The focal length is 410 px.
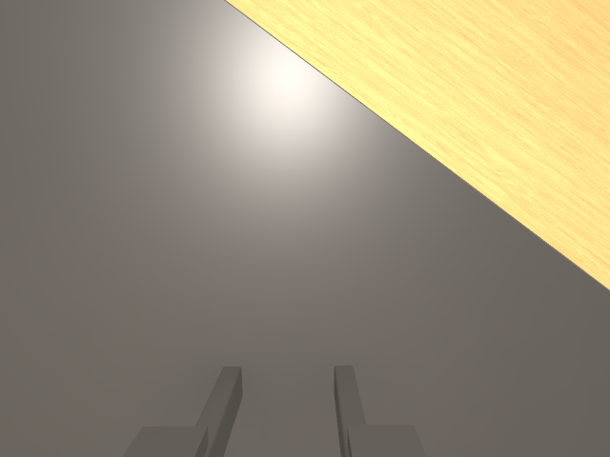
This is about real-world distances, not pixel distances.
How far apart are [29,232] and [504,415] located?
0.210 meters

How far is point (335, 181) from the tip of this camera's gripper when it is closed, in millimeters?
88

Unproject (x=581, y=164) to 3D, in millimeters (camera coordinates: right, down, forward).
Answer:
(864, -201, 1267)

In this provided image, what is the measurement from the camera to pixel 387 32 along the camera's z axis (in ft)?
4.153

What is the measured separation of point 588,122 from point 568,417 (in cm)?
144.5

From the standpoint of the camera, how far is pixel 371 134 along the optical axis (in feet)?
0.635

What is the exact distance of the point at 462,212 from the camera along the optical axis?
19.2cm

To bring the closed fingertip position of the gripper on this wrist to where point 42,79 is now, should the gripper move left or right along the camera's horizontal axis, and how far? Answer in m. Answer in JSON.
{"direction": "left", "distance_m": 0.107}

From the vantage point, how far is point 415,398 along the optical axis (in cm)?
17.0

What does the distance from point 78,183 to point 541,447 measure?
22.5 centimetres

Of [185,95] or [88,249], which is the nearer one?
[88,249]

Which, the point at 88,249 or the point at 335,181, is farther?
the point at 335,181

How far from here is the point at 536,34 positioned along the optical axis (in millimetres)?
1353

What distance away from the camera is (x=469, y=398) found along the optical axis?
0.568 feet

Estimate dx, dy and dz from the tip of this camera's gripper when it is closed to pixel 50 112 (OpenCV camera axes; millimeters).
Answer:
(-102, -108, 16)

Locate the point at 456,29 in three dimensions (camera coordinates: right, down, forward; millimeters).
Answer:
(487, -643, 1309)

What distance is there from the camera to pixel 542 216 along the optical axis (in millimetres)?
1205

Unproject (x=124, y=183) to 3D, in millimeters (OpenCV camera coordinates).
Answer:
(-76, -19, 171)

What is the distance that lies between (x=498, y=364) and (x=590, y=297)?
2.30 inches

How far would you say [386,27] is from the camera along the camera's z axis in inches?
50.01

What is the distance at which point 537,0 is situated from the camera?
138.7 centimetres

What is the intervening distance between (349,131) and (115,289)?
12.3 cm
